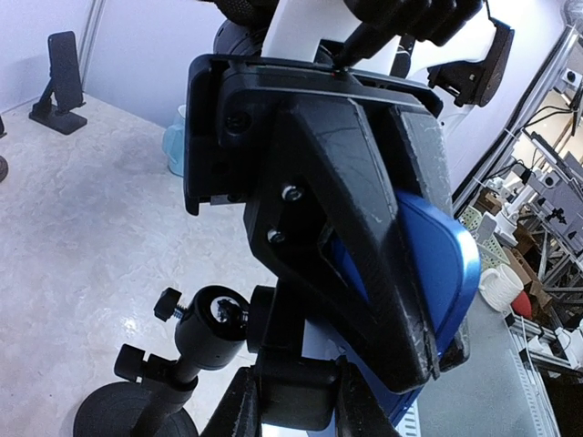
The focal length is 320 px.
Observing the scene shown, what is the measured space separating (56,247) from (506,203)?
152.0cm

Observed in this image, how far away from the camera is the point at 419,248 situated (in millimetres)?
73

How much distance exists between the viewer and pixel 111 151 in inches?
19.76

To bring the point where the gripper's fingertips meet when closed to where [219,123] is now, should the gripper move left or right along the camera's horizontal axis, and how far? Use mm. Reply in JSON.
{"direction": "left", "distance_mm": 22}

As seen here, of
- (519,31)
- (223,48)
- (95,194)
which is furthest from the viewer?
(519,31)

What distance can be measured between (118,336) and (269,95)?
304 mm

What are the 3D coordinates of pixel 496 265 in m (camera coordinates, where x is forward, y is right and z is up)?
(0.743, 0.552, -0.125)

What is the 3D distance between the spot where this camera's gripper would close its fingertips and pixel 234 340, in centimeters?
3.9

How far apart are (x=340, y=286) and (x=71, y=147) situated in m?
0.552

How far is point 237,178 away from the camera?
0.354 ft

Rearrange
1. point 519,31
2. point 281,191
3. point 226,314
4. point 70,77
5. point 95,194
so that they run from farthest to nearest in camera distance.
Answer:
point 519,31 → point 70,77 → point 95,194 → point 226,314 → point 281,191

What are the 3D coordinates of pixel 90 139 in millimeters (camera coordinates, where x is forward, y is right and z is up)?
(497, -369, 145)

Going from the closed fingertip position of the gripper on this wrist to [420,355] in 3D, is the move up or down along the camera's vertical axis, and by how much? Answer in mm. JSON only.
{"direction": "up", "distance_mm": 19}

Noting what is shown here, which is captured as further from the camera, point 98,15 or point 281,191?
point 98,15

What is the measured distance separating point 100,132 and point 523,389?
1.001 m

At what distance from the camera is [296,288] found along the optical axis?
0.106 m

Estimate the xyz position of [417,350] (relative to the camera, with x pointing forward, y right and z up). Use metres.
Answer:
(0.067, 0.029, -0.030)

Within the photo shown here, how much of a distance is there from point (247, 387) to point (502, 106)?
790 millimetres

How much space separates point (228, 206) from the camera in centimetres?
53.7

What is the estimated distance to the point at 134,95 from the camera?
687mm

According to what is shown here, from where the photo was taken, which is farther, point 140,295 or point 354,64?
point 140,295

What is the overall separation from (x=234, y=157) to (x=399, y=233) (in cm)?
5.6

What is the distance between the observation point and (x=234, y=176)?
0.107 metres

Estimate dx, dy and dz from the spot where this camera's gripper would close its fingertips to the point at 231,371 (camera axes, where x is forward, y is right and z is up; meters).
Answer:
(0.219, -0.066, -0.112)

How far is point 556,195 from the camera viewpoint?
10.361 ft

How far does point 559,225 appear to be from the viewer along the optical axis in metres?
3.090

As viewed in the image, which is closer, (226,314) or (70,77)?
(226,314)
